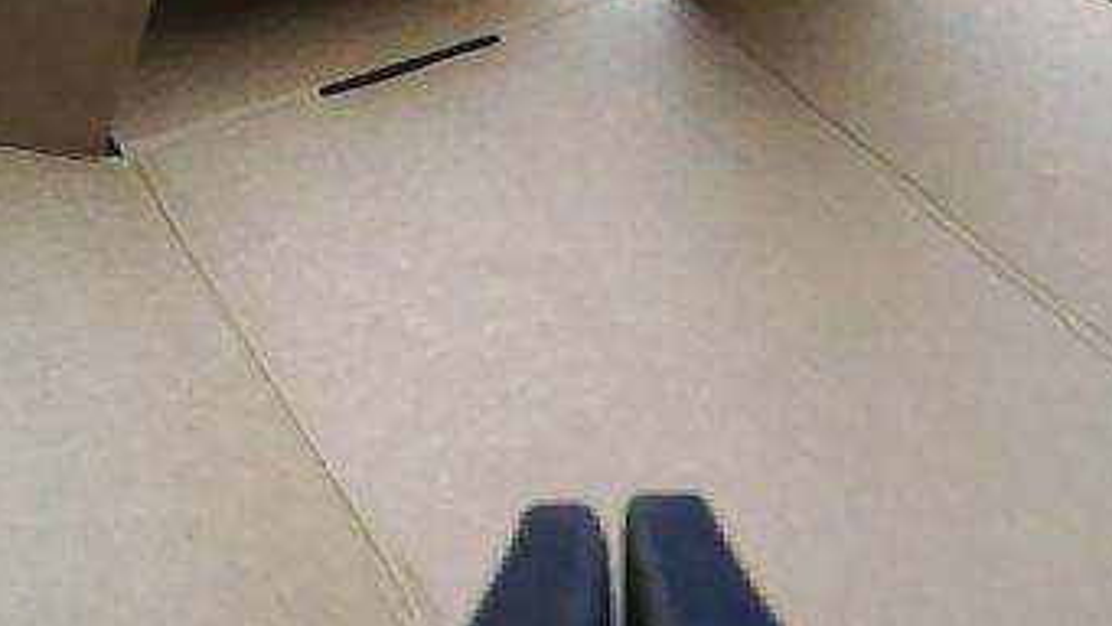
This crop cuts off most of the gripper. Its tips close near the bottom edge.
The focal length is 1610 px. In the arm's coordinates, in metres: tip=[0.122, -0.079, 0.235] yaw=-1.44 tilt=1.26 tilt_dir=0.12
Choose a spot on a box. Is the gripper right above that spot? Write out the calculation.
Box: pixel (1071, 239)
Going straight down, the gripper lands: below the picture
Error right in the picture ≈ 0.129 m
Error up in the picture ≈ 0.247 m
Picture right, in the arm's axes = (cos(yaw), sin(yaw)) = (cos(-1.44), sin(-1.44)) = (0.130, -0.991)
Picture up, in the arm's axes = (-sin(yaw), cos(yaw)) = (0.991, 0.130)
Move = error right · picture right + error up · picture up = 0.129 · (0.130, -0.991) + 0.247 · (0.991, 0.130) = (0.262, -0.096) m
New position = tip + move = (0.122, -0.079) + (0.262, -0.096) = (0.384, -0.175) m
Length of the move = √(0.262² + (-0.096)²) = 0.279 m
Lined up (within 0.02 m)? 0.279 ≥ 0.02, so no
